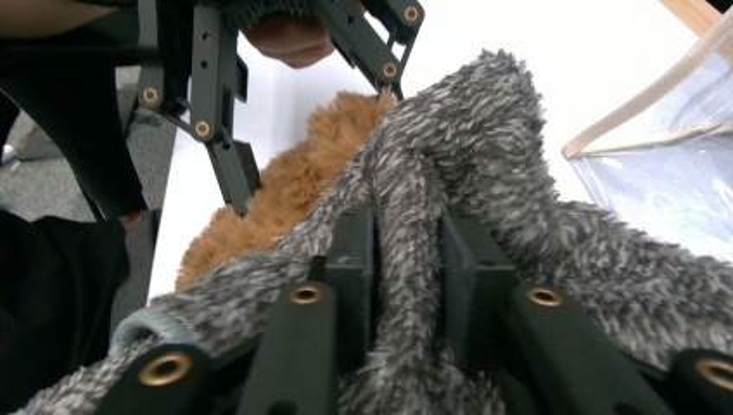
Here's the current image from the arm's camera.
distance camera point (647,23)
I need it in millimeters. 396 millimeters.
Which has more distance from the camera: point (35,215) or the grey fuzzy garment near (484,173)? Point (35,215).
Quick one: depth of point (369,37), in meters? 0.143 meters.
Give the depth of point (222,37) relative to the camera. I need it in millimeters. 140 millimeters.
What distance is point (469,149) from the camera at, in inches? 3.8 inches.
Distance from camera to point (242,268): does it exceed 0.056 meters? Yes.
